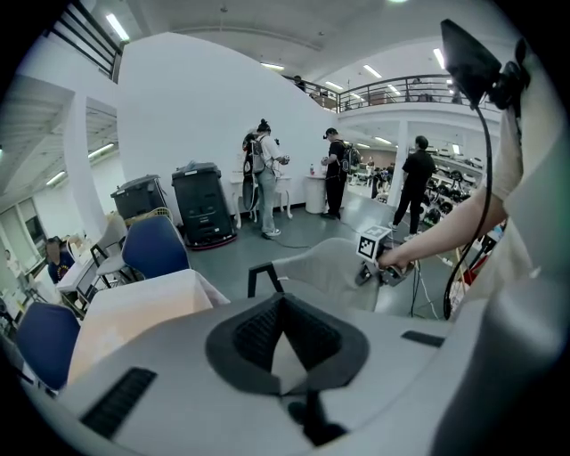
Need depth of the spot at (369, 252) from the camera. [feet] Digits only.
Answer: 1.0
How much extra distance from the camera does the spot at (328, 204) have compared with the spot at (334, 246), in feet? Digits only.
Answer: 7.3
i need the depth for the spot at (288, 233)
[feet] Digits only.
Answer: 6.6
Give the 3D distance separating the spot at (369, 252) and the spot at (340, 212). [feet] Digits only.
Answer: 8.7
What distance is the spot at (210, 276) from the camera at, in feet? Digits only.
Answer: 4.2
